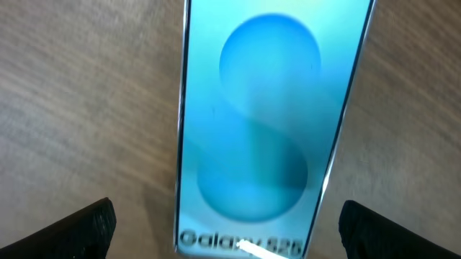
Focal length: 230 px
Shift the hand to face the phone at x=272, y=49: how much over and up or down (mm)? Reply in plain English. 17 mm right and 60 mm up to line up with the phone.
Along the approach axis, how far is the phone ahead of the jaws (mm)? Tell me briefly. That'd be 27 mm.
